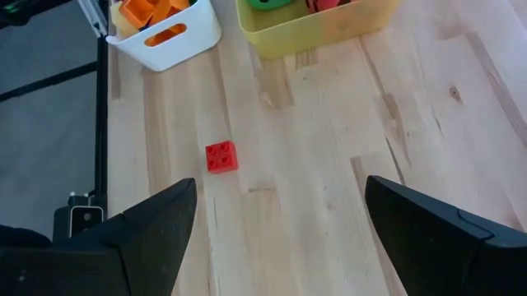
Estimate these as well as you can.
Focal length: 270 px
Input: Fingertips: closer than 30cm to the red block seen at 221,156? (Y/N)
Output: Y
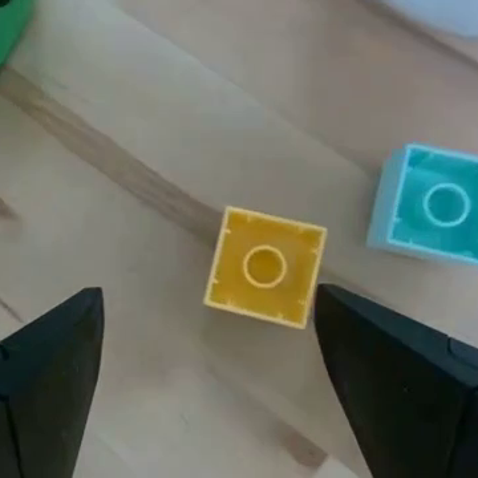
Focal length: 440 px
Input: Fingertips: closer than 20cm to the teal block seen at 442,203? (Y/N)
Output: Y
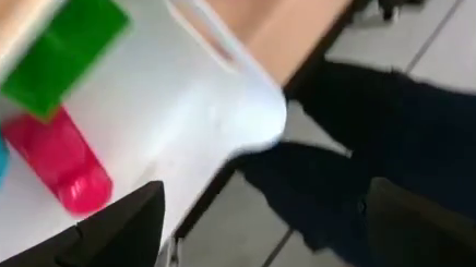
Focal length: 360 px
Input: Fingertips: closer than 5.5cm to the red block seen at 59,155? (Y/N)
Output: N
